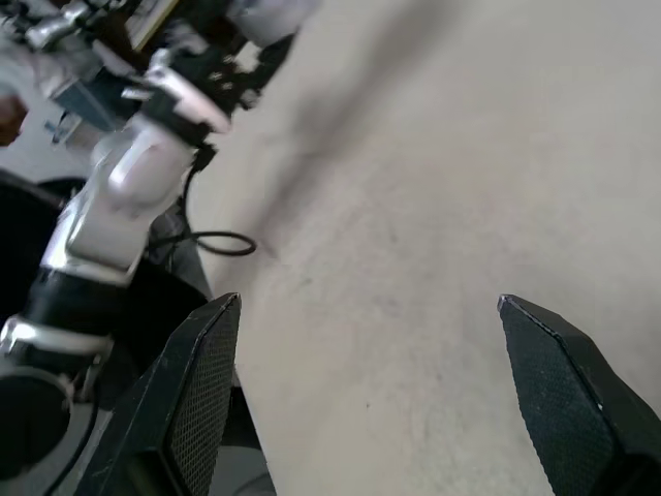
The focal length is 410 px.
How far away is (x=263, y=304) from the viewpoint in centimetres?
30.1

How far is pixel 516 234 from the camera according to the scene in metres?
0.203

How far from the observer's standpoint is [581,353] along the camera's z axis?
0.074 metres

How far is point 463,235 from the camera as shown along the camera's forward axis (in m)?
0.222

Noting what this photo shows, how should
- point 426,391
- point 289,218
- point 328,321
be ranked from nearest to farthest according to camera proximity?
1. point 426,391
2. point 328,321
3. point 289,218

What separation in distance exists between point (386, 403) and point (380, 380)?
0.012 meters

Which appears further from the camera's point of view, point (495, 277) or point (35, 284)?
point (35, 284)

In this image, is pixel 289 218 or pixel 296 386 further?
pixel 289 218

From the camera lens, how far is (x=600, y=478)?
6.3 centimetres

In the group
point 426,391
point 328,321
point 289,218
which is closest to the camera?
point 426,391

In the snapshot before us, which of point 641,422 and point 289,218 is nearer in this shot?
point 641,422

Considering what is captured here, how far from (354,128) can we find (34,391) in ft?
0.984

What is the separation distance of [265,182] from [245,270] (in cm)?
9.3

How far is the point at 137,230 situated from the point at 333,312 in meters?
0.154

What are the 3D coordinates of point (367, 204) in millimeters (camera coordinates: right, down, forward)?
(30, -31, 283)

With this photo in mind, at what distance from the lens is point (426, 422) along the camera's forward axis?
0.611 feet

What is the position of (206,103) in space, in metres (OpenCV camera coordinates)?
(-0.081, -0.100, 0.281)

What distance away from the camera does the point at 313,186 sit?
0.333m

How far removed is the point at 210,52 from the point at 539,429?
0.974 feet

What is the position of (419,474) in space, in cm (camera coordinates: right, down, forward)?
(4.2, 9.8, 17.8)

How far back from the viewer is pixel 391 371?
210 mm

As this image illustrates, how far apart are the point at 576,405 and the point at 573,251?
0.132 m

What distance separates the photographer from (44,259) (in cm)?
28.2
